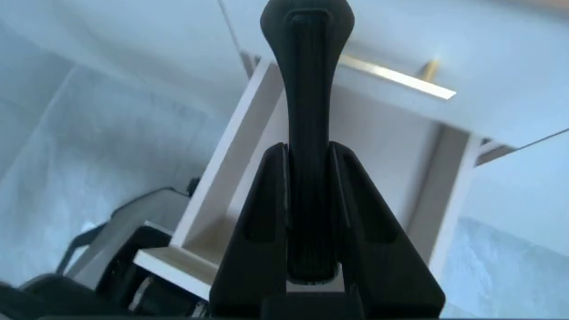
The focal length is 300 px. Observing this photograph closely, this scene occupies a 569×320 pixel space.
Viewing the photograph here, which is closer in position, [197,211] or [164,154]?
[197,211]

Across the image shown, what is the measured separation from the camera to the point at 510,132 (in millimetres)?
370

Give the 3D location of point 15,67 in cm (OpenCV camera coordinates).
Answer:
(-84.6, -29.3, 93.0)

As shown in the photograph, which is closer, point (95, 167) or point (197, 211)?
point (197, 211)

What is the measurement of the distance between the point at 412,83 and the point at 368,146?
0.24 meters

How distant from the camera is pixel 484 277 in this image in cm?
87.9

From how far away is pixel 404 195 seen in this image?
573mm

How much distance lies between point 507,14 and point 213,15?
29.0 cm

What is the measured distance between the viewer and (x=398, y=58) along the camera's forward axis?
0.31 metres

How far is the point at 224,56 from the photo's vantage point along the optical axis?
44.3 centimetres

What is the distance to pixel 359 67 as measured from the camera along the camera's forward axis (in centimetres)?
35.1

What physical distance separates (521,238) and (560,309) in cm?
21.5

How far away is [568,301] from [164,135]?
1372mm

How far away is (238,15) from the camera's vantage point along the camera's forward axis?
1.091ft

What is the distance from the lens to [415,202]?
1.853 feet

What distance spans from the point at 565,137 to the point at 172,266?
0.51m

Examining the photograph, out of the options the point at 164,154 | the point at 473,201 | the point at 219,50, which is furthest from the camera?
the point at 164,154

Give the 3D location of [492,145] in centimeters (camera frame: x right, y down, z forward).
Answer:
(31.6, -2.2, 44.5)

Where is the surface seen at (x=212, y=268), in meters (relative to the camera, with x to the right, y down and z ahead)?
(-0.107, 0.161, 0.440)

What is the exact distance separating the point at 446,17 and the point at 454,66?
0.07 metres

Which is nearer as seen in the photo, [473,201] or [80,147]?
[473,201]

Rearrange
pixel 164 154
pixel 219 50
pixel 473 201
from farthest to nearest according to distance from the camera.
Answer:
pixel 164 154, pixel 473 201, pixel 219 50

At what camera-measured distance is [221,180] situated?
501mm
